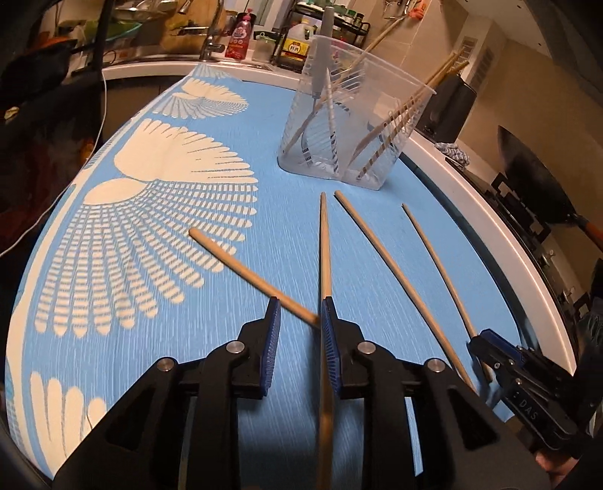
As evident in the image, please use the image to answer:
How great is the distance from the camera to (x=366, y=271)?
179 mm

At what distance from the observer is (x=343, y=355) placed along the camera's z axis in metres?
0.075

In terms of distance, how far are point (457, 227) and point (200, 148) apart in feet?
1.274

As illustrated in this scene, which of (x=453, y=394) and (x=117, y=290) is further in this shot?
(x=117, y=290)

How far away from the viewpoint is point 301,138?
225 millimetres

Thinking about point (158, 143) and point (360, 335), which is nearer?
point (360, 335)

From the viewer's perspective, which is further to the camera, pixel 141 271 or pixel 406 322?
pixel 406 322

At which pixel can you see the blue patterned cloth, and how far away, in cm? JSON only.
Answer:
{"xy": [162, 210], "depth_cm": 15.0}

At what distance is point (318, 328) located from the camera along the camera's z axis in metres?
0.132

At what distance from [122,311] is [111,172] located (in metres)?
0.133

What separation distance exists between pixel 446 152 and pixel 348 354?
0.646 metres

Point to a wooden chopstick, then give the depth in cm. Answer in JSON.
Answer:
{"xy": [325, 256], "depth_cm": 17.3}

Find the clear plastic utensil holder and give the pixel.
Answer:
(350, 124)

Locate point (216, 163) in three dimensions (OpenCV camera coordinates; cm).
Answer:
(-8.7, -8.3, 21.3)

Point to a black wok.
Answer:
(534, 181)

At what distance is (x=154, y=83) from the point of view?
17.59 inches

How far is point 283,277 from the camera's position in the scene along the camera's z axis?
0.152m

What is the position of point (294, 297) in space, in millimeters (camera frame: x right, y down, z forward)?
(-5, 33, 143)

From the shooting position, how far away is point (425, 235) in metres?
0.256

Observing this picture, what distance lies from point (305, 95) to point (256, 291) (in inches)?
7.25

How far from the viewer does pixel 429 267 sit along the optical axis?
0.700 feet
